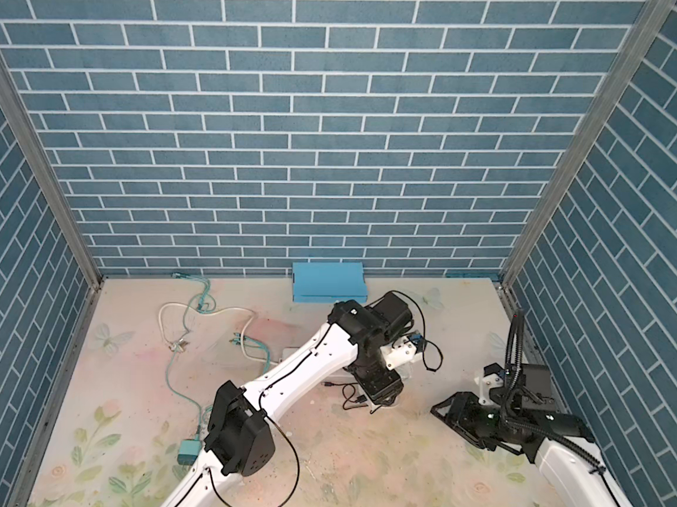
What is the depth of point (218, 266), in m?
1.255
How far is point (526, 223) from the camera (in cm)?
114.4
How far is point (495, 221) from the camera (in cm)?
113.7
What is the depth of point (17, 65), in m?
0.842
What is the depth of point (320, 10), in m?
0.771
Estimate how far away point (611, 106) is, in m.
0.880
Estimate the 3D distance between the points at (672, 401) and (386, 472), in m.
0.510
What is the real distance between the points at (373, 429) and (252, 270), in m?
0.575
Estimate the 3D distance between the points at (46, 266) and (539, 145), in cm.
118.2
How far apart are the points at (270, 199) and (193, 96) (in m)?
0.294
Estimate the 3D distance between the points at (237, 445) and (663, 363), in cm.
75.6
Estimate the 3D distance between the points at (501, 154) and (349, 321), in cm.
63.6
